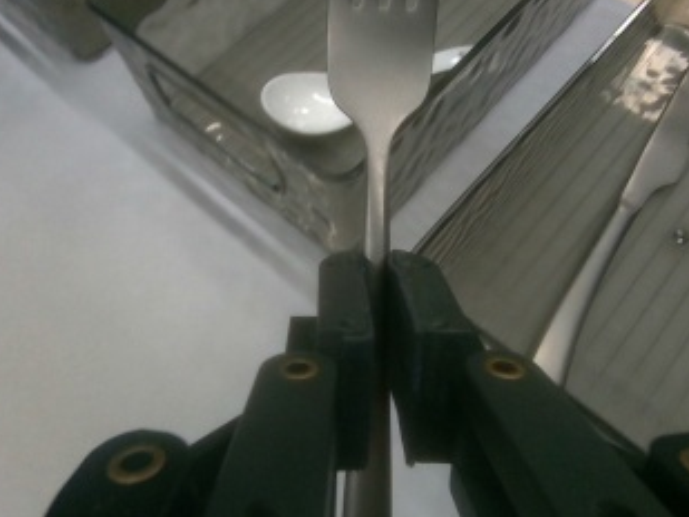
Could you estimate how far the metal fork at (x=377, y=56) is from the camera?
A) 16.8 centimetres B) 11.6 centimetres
B
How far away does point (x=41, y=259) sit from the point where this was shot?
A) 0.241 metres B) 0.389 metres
A
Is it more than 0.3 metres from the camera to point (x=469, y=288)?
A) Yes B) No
B
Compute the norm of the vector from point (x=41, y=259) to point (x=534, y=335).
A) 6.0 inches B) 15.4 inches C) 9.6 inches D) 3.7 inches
C
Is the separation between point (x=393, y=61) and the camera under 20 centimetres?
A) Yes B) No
A
